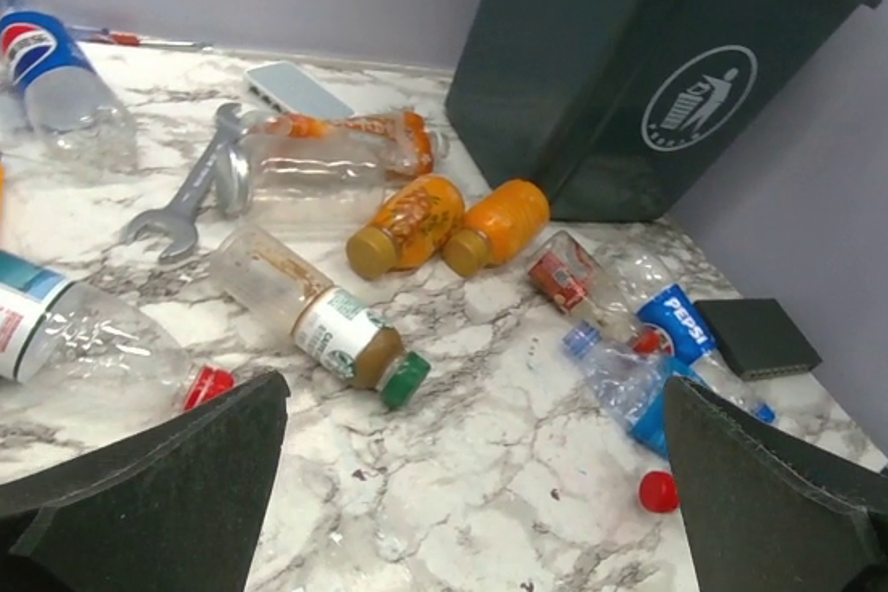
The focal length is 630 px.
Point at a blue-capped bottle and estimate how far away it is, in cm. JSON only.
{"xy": [81, 118], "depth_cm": 45.6}
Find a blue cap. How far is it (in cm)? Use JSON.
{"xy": [578, 343], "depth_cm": 57.7}
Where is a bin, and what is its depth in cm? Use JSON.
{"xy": [631, 37], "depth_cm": 54.3}
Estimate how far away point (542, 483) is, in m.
0.48
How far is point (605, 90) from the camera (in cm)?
58.2
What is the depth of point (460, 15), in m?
0.83
